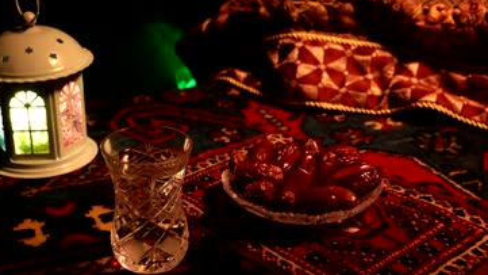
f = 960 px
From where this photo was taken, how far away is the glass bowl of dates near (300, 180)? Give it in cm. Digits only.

72.5

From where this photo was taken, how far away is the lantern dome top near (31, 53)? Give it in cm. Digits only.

79.2

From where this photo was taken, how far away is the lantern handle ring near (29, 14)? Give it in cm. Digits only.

80.0

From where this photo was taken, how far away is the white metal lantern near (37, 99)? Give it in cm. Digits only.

80.1

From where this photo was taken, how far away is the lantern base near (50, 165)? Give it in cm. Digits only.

83.3

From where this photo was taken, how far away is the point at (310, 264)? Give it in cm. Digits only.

71.5

